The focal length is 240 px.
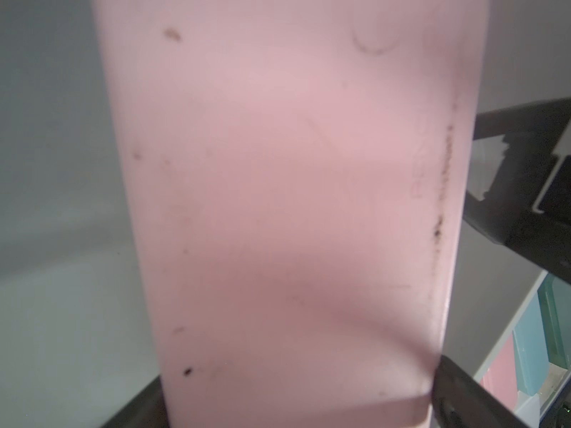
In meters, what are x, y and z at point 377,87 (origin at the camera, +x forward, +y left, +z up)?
(0.050, -0.020, 0.025)

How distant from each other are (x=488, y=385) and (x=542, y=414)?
24.6 cm

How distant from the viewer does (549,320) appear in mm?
336

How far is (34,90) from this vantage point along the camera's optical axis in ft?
0.40

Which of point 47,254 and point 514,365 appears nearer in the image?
point 47,254

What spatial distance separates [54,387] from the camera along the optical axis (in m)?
0.13

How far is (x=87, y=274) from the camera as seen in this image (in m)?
0.13

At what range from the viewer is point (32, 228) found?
12.4cm

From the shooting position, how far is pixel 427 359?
0.06 meters

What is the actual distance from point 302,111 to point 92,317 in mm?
151

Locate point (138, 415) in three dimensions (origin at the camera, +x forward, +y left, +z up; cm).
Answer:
(6.6, 3.9, -5.1)

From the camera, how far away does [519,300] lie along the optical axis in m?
0.17

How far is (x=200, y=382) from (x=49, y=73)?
148mm

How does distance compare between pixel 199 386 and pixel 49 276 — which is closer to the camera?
pixel 199 386

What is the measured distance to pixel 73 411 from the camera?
132 millimetres

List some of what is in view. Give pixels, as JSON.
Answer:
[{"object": "pencil case", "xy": [288, 186]}]

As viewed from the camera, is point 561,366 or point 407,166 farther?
point 561,366

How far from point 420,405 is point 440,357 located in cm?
1.6
